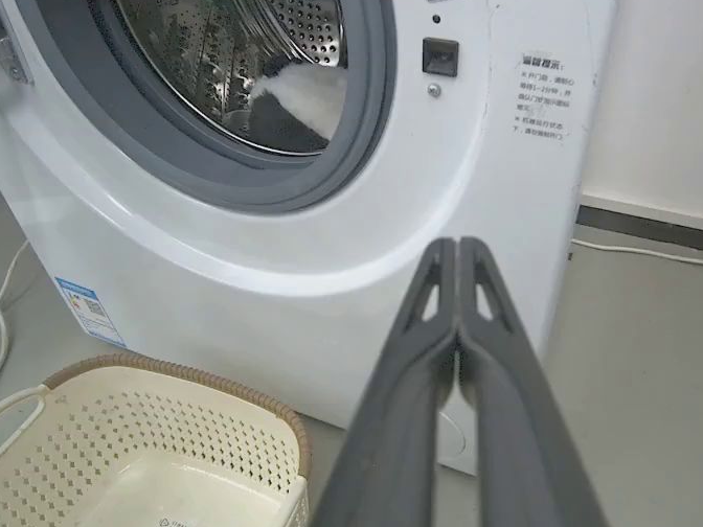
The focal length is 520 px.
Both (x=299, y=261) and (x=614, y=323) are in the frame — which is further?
(x=614, y=323)

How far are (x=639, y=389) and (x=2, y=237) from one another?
1.10 meters

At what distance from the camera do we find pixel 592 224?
0.87m

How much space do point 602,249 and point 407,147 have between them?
0.63 meters

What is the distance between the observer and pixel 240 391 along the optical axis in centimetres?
53.0

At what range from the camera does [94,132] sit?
515mm

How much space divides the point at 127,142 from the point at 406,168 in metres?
0.28

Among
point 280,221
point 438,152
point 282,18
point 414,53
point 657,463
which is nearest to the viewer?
point 414,53

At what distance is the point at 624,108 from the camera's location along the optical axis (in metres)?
0.73

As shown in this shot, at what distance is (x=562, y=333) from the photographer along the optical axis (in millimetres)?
718

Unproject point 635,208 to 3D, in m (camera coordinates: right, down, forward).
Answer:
(0.487, -0.093, 0.816)

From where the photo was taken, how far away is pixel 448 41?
0.949 feet

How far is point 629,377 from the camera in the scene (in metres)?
0.65

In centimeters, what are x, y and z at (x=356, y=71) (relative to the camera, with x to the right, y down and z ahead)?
(0.2, -12.5, 33.0)

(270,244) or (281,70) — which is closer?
(270,244)

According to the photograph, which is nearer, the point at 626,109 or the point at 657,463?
the point at 657,463

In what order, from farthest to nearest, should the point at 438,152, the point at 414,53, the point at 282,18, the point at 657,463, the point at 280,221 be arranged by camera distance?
the point at 657,463
the point at 282,18
the point at 280,221
the point at 438,152
the point at 414,53

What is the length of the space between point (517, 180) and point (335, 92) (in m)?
0.30

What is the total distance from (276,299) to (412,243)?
17.0cm

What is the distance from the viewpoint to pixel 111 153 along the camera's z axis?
523 millimetres

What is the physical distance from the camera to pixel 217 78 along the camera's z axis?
0.55m

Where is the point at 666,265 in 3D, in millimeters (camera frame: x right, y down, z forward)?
(526, 6, 789)

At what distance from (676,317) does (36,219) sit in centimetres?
84.9
